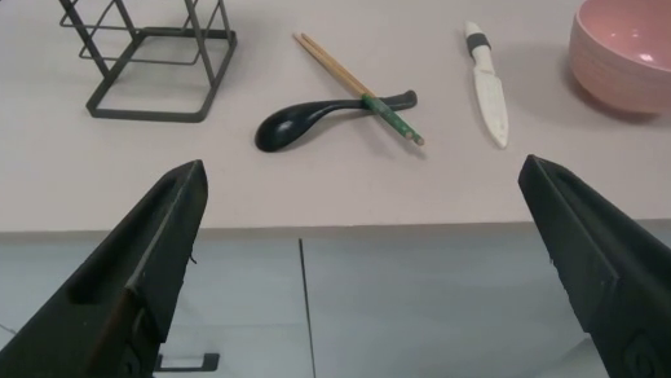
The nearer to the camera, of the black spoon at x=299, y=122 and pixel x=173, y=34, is the black spoon at x=299, y=122.
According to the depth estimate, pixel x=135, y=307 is 8.1 cm from the camera.
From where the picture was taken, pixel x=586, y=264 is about 9.2 cm away.
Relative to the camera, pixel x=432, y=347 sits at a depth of 61.4 cm.
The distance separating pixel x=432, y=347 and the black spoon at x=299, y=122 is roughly 42.5 cm.
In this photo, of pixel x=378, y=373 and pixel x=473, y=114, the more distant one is pixel x=378, y=373.
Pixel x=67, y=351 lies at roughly 6.7 cm from the camera.
